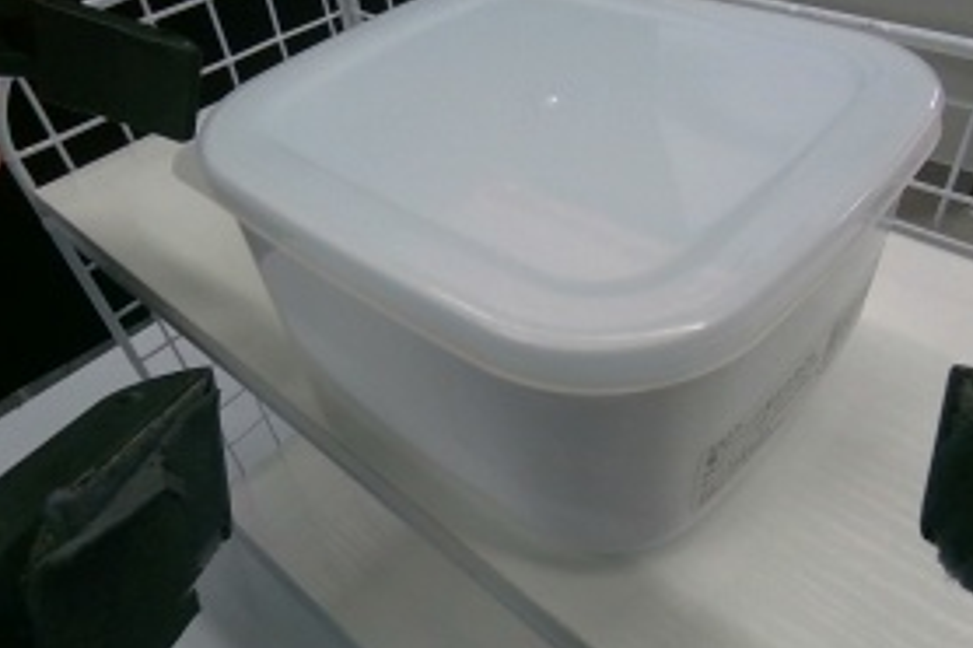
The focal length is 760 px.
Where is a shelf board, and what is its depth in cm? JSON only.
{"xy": [852, 618], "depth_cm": 13.5}
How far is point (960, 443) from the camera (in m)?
0.08
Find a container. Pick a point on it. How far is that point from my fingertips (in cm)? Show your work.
Where the fingertips would meet: at (569, 397), depth ≈ 11.2 cm
Container: at (558, 232), depth ≈ 11.9 cm
Forward = object depth - fingertip depth = 11.9 - 11.2 = 0.7 cm
Right of the fingertips ≈ -0.1 cm
Down from the fingertips ≈ -2.5 cm
Distance = √(forward² + right² + down²) = √(0.7² + (-0.1)² + (-2.5)²) = 2.6 cm
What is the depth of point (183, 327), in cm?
21.6
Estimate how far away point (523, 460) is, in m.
0.13
